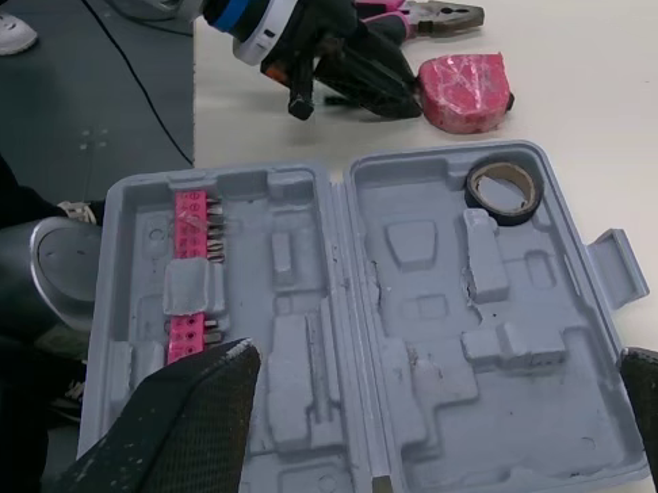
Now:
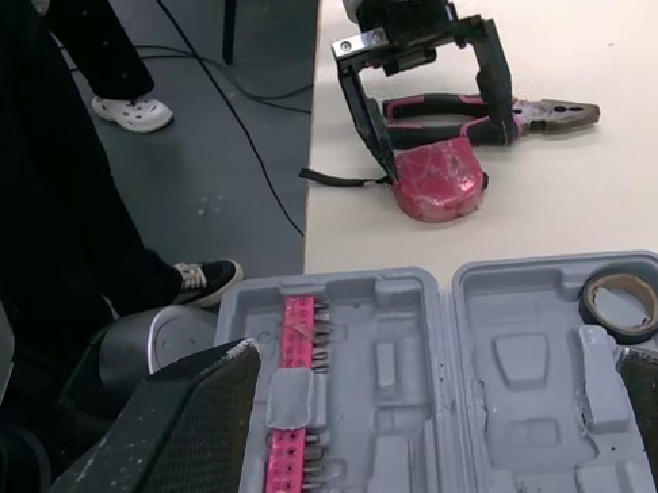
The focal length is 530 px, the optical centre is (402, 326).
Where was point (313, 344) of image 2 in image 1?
[207, 236]
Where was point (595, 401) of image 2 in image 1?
[477, 274]
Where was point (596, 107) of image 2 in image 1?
[481, 10]
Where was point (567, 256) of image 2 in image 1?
[453, 147]
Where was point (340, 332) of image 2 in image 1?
[235, 226]
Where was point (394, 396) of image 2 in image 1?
[291, 281]
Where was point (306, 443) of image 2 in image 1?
[205, 327]
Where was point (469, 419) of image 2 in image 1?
[362, 294]
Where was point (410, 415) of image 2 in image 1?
[308, 298]
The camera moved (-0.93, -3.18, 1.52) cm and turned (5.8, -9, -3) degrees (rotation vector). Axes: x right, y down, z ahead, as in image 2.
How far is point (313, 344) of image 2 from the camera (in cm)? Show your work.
Match in image 1: (207, 236)
Lens distortion: small
Without the rotation = (207, 236) rotated by (-5.8, 9, 3) degrees = (302, 286)
Shift in y = 286 - 344 = -58 px
Pixels from centre = 286 - 326 = -40 px
Depth = (focal length * move down - pixels from centre * move ahead) / shift = (530 * (-3.18) - (-40) * 1.52) / (-58) = (-1685.4 - (-60.8)) / (-58) = -1624.6 / (-58) = 28.0 cm
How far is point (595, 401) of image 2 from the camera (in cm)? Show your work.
Match in image 1: (477, 274)
Lens distortion: small
Without the rotation = (477, 274) rotated by (-5.8, 9, 3) degrees = (565, 333)
Shift in y = 333 - 401 = -68 px
Pixels from centre = 333 - 326 = 7 px
Depth = (focal length * move down - pixels from centre * move ahead) / shift = (530 * (-3.18) - 7 * 1.52) / (-68) = (-1685.4 - 10.64) / (-68) = -1696.04 / (-68) = 24.9 cm
